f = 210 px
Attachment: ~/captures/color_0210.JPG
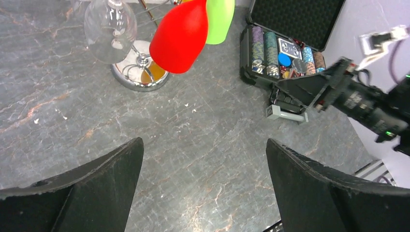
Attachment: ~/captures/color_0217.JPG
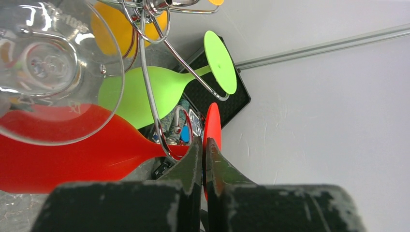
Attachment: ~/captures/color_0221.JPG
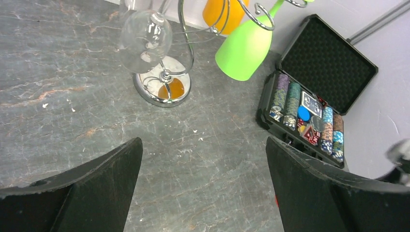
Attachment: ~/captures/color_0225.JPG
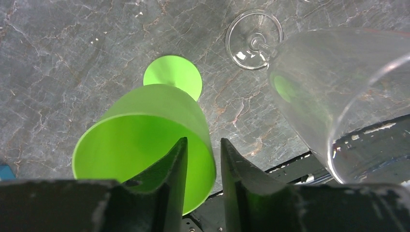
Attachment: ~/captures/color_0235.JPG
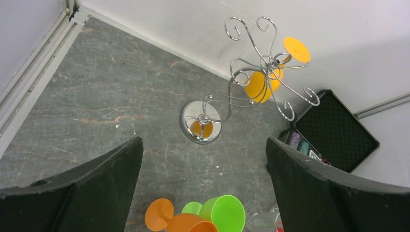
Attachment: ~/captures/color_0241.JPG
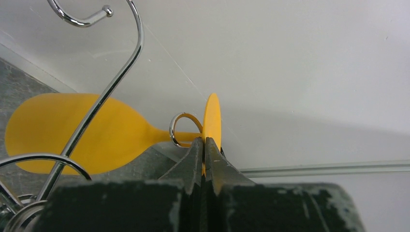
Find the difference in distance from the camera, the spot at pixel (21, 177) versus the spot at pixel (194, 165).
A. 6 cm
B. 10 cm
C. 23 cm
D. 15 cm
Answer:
C
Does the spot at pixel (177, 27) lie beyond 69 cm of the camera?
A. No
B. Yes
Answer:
A
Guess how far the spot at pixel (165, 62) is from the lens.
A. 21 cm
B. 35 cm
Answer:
B
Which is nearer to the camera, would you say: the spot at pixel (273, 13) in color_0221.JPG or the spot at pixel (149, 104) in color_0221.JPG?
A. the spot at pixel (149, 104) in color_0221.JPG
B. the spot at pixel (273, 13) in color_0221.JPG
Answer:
B
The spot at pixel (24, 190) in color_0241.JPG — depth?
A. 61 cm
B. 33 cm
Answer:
B
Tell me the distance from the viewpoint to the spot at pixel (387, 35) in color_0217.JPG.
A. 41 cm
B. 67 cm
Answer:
B
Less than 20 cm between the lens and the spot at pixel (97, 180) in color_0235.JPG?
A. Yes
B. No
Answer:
A
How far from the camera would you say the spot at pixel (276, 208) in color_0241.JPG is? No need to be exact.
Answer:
3 cm.
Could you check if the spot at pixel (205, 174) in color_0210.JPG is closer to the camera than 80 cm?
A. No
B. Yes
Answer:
B
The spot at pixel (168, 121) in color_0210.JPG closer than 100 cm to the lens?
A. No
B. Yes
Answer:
B
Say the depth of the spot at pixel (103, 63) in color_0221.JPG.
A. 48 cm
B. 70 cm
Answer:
A
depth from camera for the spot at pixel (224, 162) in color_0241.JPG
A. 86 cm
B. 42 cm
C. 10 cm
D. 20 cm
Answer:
C
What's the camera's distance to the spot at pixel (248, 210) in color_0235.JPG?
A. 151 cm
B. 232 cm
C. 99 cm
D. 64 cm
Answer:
D
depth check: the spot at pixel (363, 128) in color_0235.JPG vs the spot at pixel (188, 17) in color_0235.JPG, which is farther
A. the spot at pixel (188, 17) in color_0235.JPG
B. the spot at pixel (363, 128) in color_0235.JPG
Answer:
B
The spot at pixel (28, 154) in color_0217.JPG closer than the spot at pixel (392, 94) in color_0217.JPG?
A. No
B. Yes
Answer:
B
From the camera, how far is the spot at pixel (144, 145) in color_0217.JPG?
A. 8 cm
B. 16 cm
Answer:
B
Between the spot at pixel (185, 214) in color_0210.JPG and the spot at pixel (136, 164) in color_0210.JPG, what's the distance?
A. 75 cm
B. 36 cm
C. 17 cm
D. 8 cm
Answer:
B
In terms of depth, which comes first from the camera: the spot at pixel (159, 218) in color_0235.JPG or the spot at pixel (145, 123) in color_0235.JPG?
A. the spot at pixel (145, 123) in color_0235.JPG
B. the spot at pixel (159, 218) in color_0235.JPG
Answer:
B
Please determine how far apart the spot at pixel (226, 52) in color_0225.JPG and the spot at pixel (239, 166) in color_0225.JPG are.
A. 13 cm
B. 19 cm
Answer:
B
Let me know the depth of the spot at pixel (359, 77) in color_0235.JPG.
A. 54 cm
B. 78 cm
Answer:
B
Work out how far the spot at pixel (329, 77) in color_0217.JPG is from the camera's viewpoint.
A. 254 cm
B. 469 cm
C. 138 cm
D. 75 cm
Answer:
D
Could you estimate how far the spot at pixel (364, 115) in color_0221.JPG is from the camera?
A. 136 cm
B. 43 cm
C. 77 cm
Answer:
C
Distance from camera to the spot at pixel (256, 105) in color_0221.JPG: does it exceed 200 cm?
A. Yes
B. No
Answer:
B
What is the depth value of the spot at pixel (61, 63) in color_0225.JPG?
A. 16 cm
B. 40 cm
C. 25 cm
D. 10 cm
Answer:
C
